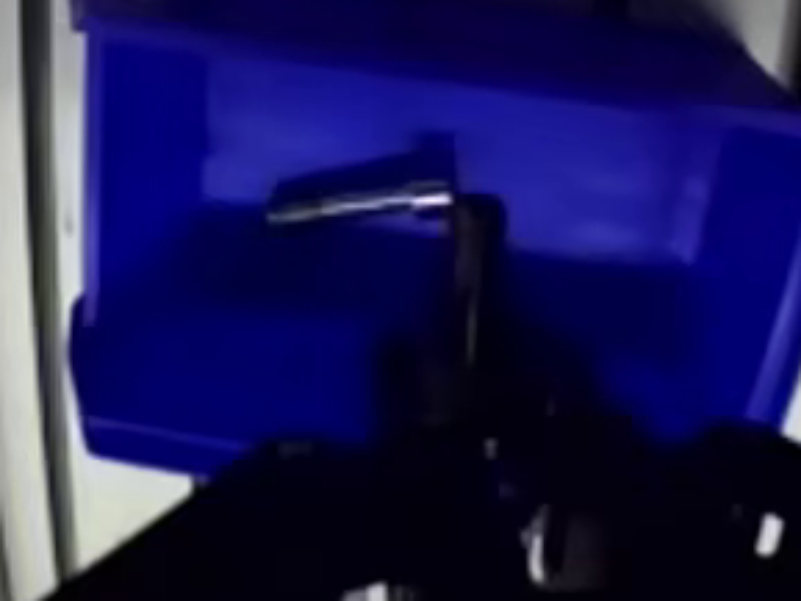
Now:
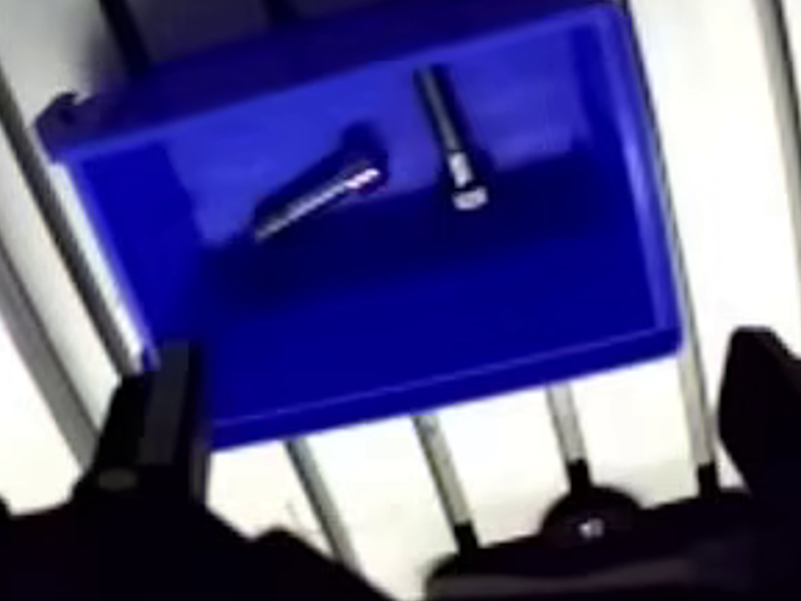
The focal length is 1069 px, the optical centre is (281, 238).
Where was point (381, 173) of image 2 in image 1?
[453, 203]
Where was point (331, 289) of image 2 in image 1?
[332, 314]
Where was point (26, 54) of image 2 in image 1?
out of view
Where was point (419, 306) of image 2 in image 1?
hidden
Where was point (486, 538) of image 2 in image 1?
out of view
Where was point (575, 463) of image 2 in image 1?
out of view
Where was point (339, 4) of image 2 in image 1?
out of view
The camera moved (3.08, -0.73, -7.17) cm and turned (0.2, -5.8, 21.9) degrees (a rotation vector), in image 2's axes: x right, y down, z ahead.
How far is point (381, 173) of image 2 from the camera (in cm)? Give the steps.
Match in image 1: (453, 203)
Lens distortion: small
With the camera's turn undone = (453, 203) rotated by (-0.2, 5.8, -21.9) degrees = (538, 122)
Shift in x = 538 - 381 = 157 px
Pixels from centre = 538 - 281 = 257 px
Depth = (focal length * move right - pixels from centre * move ahead) / shift = (1069 * 3.08 - 257 * (-7.17)) / 157 = (3292.52 - (-1842.69)) / 157 = 5135.21 / 157 = 32.7 cm
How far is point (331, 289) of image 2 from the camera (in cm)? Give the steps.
Match in image 1: (332, 314)
Lens distortion: small
With the camera's turn undone = (332, 314) rotated by (-0.2, 5.8, -21.9) degrees = (465, 273)
Shift in x = 465 - 331 = 134 px
Pixels from centre = 465 - 281 = 184 px
Depth = (focal length * move right - pixels from centre * move ahead) / shift = (1069 * 3.08 - 184 * (-7.17)) / 134 = (3292.52 - (-1319.28)) / 134 = 4611.8 / 134 = 34.4 cm
